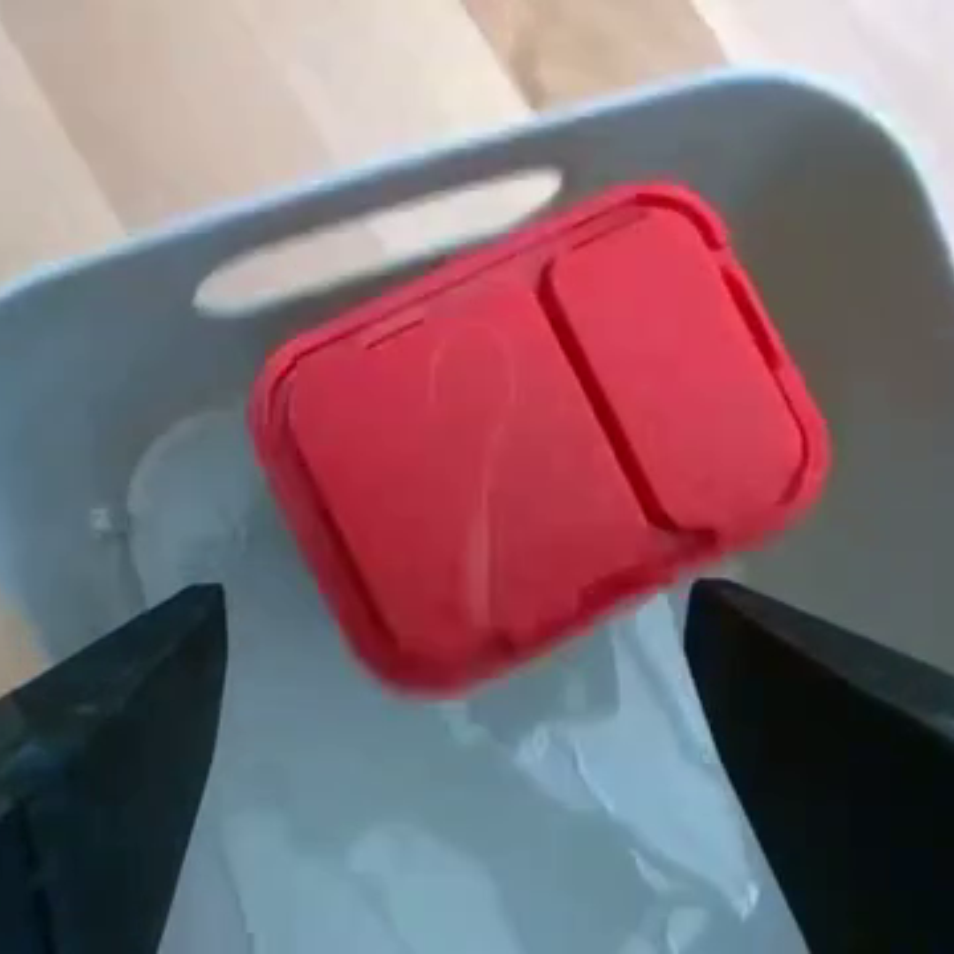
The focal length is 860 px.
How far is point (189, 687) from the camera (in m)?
0.088
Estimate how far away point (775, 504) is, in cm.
10.6
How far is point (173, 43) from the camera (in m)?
0.196
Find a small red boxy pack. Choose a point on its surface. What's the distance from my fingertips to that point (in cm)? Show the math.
Where the fingertips would meet: at (462, 618), depth ≈ 10.9 cm
Small red boxy pack: at (536, 433), depth ≈ 10.6 cm
Ahead = object depth - fingertip depth = 10.6 - 10.9 = -0.3 cm
Right of the fingertips ≈ 0.9 cm
Down from the fingertips ≈ -2.3 cm
Total distance = √(ahead² + right² + down²) = √((-0.3)² + 0.9² + (-2.3)²) = 2.5 cm
